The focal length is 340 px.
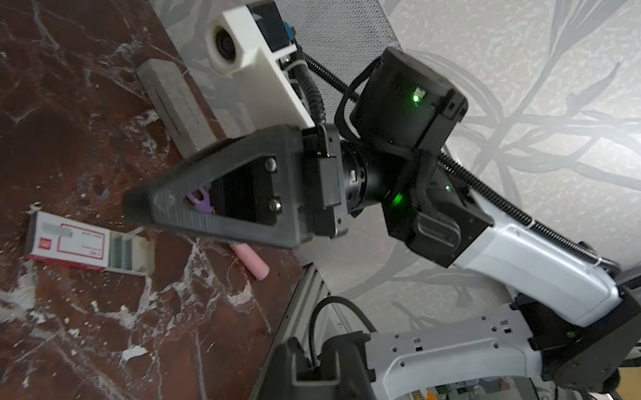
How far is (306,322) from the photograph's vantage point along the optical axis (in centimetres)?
66.4

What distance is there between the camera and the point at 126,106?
0.473 meters

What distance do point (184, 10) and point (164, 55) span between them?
14.4cm

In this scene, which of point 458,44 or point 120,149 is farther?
point 458,44

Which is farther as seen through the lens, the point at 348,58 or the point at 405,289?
the point at 405,289

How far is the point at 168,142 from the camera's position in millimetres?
522

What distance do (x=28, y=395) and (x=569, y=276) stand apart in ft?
1.520

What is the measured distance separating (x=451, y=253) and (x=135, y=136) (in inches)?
16.73

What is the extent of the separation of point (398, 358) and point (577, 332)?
7.46 inches

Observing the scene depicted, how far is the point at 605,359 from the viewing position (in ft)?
1.191

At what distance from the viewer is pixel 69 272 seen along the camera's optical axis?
1.066 ft

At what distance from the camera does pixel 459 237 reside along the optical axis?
28.5cm

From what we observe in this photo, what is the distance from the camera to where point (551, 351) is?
383mm

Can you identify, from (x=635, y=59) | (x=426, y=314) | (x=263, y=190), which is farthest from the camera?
(x=426, y=314)

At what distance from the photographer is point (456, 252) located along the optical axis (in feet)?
0.992

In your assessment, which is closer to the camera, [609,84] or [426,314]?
[609,84]

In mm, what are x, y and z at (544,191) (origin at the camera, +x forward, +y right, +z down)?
(674, 438, -18)

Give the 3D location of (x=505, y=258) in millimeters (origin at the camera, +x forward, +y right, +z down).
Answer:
(315, 166, 48)

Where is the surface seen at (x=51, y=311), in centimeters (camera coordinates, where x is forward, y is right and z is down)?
(30.0, -23.1, 8.8)

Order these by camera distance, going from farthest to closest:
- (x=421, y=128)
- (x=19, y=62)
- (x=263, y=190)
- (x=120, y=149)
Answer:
(x=120, y=149)
(x=19, y=62)
(x=421, y=128)
(x=263, y=190)

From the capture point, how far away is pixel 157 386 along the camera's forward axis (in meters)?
0.360

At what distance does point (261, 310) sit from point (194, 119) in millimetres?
308

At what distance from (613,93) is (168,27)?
0.871m
